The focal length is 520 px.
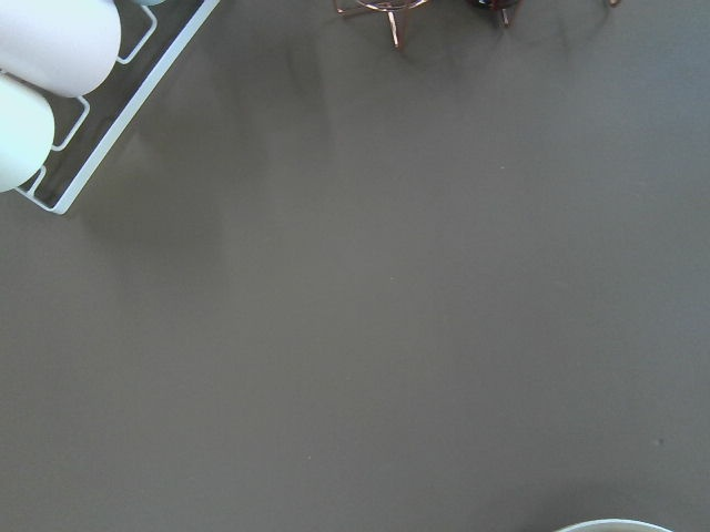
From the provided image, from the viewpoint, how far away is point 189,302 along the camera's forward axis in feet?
1.312

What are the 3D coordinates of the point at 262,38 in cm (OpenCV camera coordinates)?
(-7.6, -18.9, 42.2)

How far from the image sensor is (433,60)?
0.416 m

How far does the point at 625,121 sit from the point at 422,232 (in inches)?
7.22

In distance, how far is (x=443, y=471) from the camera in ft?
1.251

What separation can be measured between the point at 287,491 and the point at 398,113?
0.303m

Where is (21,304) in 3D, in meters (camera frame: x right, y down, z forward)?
(-0.261, 0.028, 0.403)

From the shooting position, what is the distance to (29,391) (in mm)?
396

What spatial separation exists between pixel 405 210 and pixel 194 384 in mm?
210

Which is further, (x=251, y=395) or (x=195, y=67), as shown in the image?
(x=195, y=67)

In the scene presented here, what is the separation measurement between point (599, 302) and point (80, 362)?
40.0 centimetres

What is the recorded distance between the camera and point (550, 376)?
38.7 cm

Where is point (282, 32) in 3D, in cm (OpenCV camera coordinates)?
(-6.0, -19.3, 42.2)

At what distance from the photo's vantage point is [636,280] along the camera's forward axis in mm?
393

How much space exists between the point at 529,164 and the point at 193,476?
1.150ft

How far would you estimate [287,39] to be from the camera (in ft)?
1.381

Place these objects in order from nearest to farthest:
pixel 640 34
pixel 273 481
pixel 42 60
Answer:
pixel 42 60
pixel 273 481
pixel 640 34

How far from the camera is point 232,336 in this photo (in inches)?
15.60

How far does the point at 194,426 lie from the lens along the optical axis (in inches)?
15.35

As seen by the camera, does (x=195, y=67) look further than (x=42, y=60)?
Yes

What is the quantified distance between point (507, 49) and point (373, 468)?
344 millimetres

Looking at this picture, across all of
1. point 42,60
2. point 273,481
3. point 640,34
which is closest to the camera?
point 42,60

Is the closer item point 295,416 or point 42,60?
point 42,60
